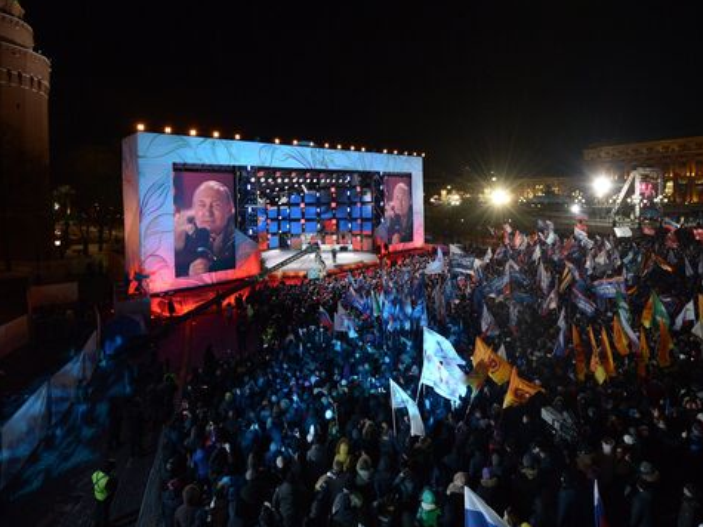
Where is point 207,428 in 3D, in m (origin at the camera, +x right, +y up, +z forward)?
(-2.41, -2.77, 9.51)

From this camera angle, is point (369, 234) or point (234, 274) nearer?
point (234, 274)

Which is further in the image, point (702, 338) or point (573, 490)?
point (702, 338)

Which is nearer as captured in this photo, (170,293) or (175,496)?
(175,496)

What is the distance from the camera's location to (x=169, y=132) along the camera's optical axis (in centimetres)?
2634

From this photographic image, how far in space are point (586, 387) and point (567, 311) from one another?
732cm

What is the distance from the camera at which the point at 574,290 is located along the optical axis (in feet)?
50.8

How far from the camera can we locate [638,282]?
20.8m

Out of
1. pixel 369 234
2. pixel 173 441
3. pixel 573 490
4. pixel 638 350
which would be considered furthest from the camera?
pixel 369 234

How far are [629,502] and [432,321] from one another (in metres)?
10.3

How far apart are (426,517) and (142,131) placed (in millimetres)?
22902

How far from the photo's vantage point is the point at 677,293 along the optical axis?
761 inches

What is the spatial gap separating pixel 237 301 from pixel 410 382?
39.1 ft

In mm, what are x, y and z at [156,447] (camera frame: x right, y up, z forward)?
(-4024, -3794, 11599)

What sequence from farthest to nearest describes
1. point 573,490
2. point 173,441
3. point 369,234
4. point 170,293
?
point 369,234 > point 170,293 > point 173,441 > point 573,490

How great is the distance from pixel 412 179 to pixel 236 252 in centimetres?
1777

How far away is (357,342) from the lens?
14.9 meters

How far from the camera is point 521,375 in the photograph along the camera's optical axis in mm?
12204

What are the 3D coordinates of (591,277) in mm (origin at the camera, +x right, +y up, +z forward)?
(8522, -501, 21196)

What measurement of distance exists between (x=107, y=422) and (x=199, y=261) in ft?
51.5

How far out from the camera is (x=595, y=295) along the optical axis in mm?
17643

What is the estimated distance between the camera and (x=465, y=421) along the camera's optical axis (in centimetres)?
967

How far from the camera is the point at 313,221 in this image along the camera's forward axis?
45.1m
